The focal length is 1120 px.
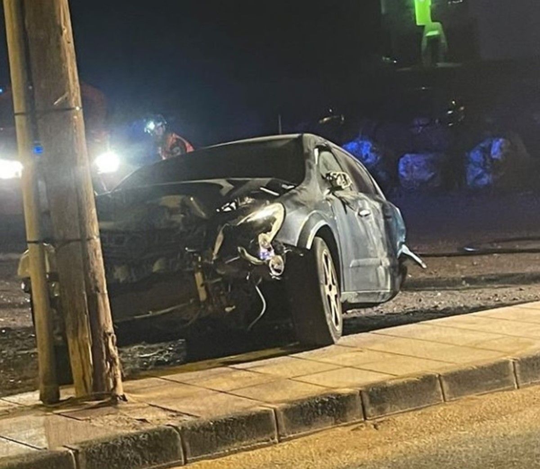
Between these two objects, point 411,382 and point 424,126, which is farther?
point 424,126

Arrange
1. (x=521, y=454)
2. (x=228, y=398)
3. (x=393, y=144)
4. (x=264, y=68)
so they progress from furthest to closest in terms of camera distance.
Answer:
1. (x=264, y=68)
2. (x=393, y=144)
3. (x=228, y=398)
4. (x=521, y=454)

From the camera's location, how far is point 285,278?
25.1ft

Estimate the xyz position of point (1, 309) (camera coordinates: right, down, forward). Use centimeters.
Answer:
(-264, 73, 1102)

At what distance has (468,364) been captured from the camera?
278 inches

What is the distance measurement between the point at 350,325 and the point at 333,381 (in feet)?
9.44

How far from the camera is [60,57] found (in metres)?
6.24

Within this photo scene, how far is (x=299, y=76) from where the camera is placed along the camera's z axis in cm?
4256

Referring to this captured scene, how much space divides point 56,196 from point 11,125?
1059 cm

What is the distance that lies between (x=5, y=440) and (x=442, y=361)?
291cm

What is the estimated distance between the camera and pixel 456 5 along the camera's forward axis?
118 feet

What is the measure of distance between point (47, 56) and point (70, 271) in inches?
47.3

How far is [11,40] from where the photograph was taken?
20.6ft

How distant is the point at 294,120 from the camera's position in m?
35.0

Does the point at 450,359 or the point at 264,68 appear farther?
the point at 264,68

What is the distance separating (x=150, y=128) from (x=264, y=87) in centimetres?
2270

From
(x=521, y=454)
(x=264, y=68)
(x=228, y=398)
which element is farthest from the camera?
(x=264, y=68)

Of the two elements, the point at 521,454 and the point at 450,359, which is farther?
the point at 450,359

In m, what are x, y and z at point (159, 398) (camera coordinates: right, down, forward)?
(-0.64, 0.95, 6.48)

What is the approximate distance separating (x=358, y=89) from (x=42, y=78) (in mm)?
29633

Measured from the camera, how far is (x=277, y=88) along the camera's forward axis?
38.2m

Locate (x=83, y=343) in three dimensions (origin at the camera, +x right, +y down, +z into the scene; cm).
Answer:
(-105, 61, 629)

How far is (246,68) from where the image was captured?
42844mm
